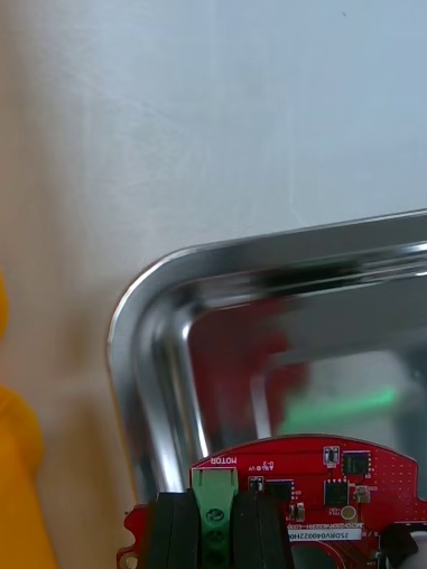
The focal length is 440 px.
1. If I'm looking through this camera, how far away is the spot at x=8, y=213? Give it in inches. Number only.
7.2
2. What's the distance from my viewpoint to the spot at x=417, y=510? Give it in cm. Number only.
11.9
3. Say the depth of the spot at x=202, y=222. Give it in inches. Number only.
7.2
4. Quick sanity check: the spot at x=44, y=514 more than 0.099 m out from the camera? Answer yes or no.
Yes.
